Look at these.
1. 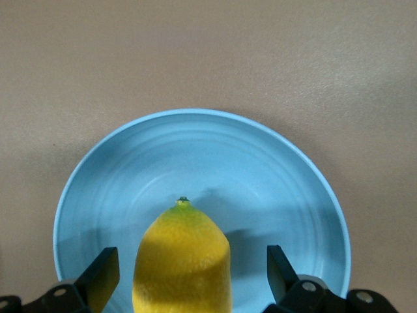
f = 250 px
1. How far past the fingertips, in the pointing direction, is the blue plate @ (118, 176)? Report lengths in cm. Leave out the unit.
2.5
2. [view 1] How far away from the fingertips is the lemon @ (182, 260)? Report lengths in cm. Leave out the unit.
3.3
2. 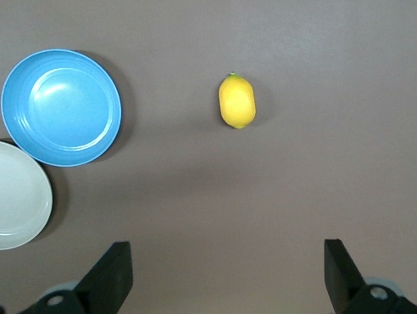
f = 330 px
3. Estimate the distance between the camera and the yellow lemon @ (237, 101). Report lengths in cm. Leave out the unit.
52.1
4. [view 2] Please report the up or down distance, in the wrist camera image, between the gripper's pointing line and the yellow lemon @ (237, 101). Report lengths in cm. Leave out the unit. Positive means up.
5.4
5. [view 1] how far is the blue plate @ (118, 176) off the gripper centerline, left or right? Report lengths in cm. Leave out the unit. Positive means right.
-5.6
